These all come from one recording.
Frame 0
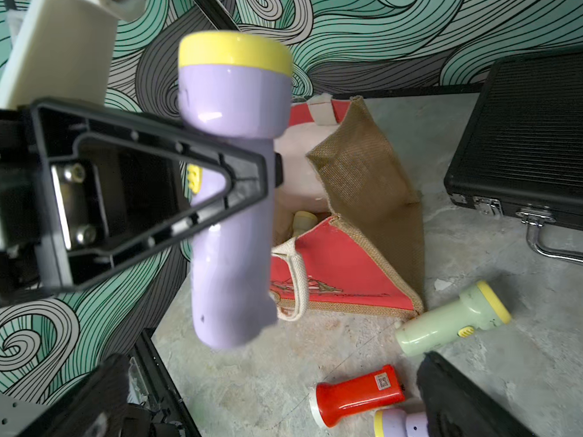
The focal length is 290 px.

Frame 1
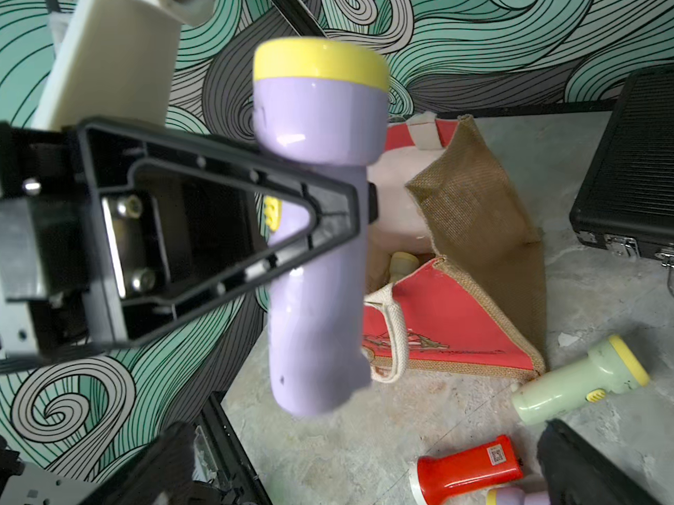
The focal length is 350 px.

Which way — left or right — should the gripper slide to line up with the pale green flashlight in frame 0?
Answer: right
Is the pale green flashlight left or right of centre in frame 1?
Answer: right
